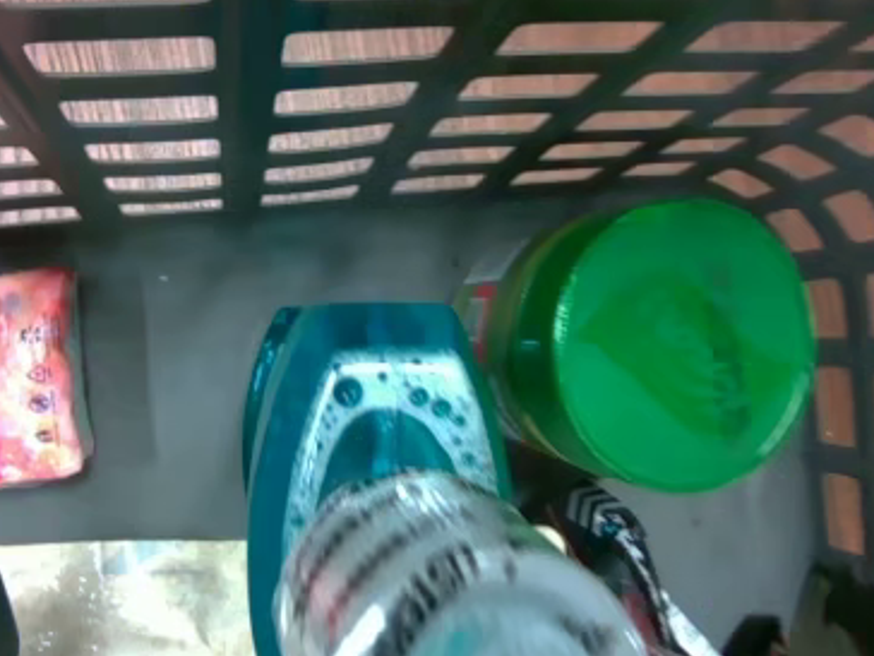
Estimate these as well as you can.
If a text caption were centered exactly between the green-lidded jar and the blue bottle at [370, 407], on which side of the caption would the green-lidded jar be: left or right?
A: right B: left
A
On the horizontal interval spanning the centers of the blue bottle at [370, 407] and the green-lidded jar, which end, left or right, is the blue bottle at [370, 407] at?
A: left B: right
A
